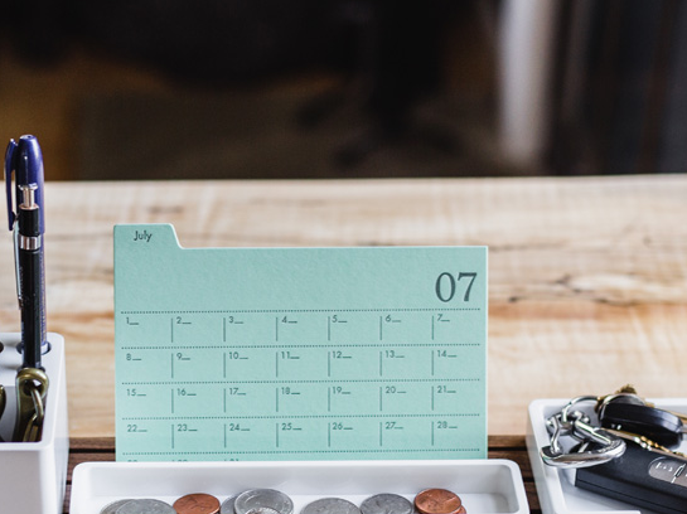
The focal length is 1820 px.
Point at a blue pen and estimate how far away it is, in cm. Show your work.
Location: (29, 241)
Edges: (24, 135), (34, 367)
Size in pixels = sqrt((34 - 24)^2 + (367 - 135)^2) = 232 px
Real size ≈ 9.3 cm
Depth = focal length * real size / size in pixels = 1820 * 9.3 / 232 = 73.0 cm
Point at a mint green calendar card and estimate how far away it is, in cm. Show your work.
Location: (298, 350)
Edges: (116, 345), (484, 358)
Size in pixels = sqrt((484 - 116)^2 + (358 - 345)^2) = 368 px
Real size ≈ 15.3 cm
Depth = focal length * real size / size in pixels = 1820 * 15.3 / 368 = 75.7 cm
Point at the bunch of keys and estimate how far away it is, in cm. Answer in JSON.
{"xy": [646, 456], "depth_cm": 75.3}
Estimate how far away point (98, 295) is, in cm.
99.1
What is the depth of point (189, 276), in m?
0.749
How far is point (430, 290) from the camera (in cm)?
75.3
